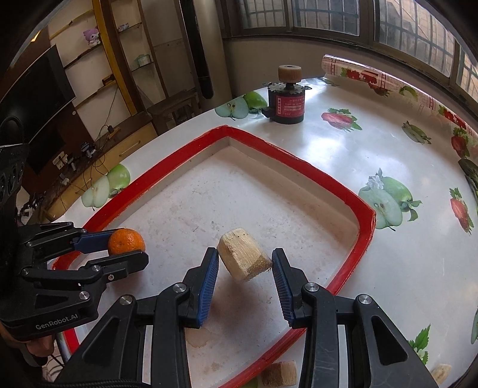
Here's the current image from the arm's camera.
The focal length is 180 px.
distance from the orange @ x=125, y=240 to the tray @ x=228, y=179 ... 12.1 cm.
gripper opening for the beige block @ x=243, y=256 ... 2.5 cm.
farther one between the orange @ x=125, y=240 and the beige block @ x=243, y=256 ... The orange.
